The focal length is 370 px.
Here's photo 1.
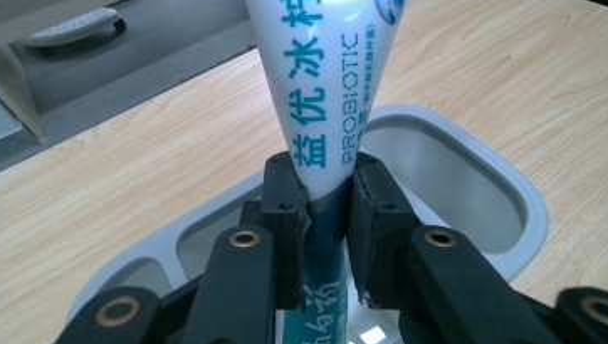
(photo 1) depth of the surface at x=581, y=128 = 281 mm
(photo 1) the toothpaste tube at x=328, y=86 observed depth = 75 mm
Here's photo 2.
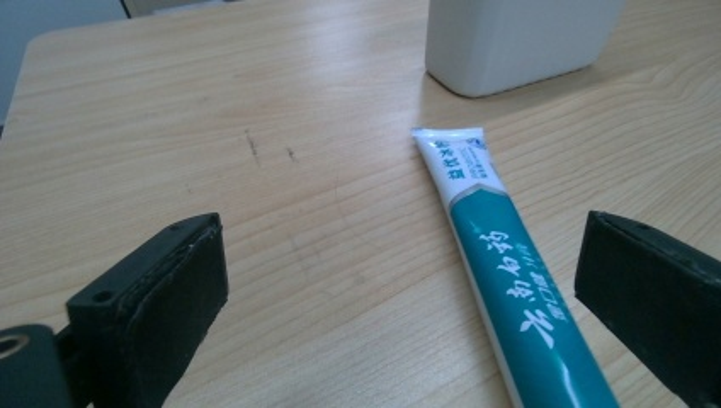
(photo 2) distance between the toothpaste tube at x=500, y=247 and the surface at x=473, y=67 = 155 mm
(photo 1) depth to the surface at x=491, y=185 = 135 mm
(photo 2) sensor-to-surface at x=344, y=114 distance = 266 mm
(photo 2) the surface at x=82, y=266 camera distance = 178 mm
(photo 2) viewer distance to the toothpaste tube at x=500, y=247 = 154 mm
